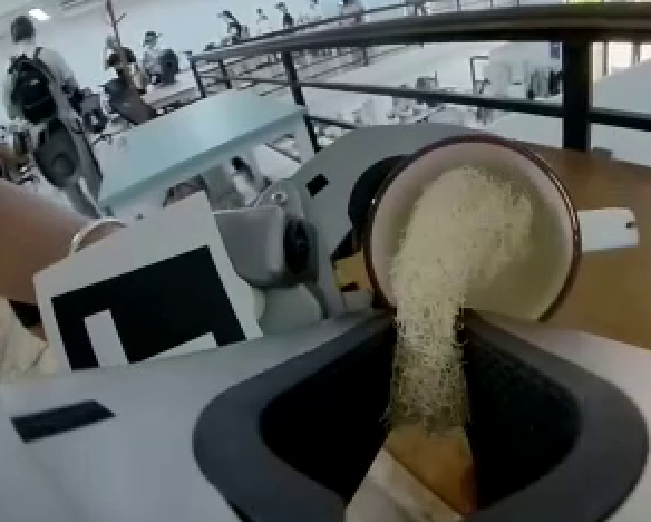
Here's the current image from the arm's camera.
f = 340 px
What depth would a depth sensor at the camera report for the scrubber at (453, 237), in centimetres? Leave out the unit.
10.5
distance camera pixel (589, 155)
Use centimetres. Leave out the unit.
49.2
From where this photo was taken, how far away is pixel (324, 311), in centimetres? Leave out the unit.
12.7
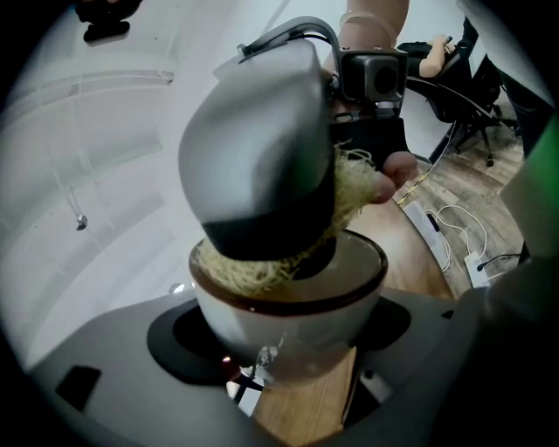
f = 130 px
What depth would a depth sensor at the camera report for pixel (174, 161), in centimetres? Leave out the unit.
189.5
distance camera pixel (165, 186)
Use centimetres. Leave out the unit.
232.7
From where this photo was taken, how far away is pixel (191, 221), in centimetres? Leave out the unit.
264.4
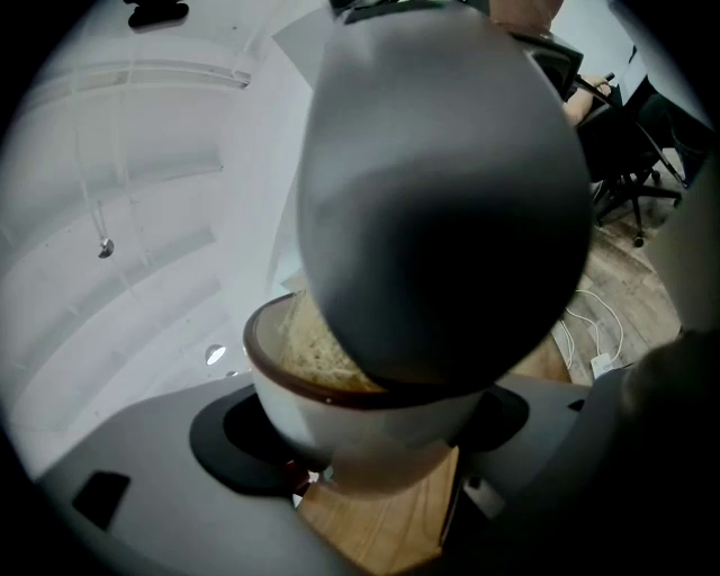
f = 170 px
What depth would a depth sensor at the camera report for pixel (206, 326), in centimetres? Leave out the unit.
327.2
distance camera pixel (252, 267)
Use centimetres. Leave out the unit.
260.1
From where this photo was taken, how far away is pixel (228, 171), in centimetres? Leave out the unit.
176.1
